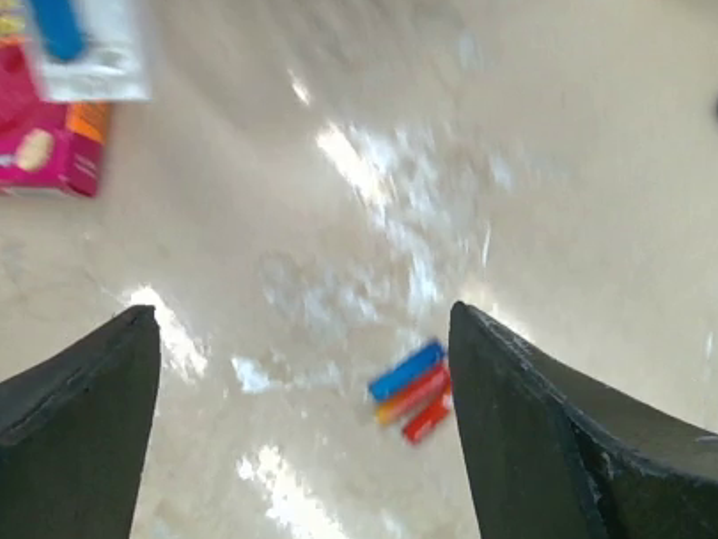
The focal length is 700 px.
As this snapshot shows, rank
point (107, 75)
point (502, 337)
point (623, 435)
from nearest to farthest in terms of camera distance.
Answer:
point (623, 435) → point (502, 337) → point (107, 75)

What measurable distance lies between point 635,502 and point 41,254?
0.39 m

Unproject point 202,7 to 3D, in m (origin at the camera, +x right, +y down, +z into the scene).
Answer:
(-0.093, -0.156, 0.404)

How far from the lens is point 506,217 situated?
36.6 cm

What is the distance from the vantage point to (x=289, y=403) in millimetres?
365

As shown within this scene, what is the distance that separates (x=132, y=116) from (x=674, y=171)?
29.8cm

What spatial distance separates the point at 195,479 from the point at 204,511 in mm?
17

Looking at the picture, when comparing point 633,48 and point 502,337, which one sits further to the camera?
point 633,48

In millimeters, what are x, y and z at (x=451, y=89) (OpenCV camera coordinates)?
(50, -98, 380)

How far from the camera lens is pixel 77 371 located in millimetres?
100

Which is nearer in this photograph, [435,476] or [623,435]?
[623,435]

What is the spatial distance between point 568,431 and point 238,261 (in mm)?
308

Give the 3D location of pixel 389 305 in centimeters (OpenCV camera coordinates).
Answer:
(1.5, 1.9, 36.6)

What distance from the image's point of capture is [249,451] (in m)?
0.36

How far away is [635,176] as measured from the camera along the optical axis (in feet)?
1.19

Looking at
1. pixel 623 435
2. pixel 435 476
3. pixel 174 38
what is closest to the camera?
pixel 623 435

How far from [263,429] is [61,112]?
0.20 m

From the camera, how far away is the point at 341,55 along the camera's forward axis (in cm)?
39.0

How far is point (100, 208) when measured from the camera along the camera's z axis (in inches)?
15.45

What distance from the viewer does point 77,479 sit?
0.311 feet

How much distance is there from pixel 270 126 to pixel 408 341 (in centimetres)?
14.1

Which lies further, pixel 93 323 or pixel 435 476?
pixel 93 323

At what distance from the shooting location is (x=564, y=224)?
0.36 m
